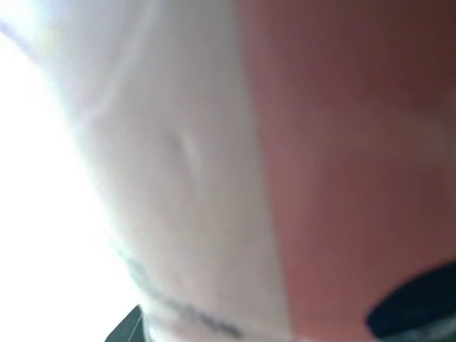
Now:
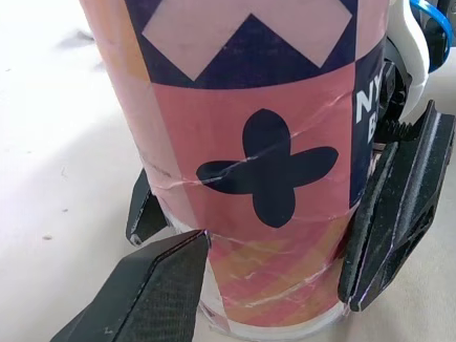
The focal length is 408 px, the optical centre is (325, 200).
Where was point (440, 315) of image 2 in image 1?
out of view
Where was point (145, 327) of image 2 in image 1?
on the gripper
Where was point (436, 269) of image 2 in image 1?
out of view
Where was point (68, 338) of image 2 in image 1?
on the gripper
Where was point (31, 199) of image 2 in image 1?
out of view
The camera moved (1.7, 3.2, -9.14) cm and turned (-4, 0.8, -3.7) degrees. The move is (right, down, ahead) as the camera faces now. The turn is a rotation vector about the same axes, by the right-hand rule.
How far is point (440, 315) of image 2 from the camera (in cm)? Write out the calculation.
Match in image 1: out of view, so can't triangulate
Depth by eye ≈ 13.3 cm
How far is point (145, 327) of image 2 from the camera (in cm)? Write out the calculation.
Match in image 1: it moves with the camera, so can't triangulate
Depth by eye ≈ 6.6 cm
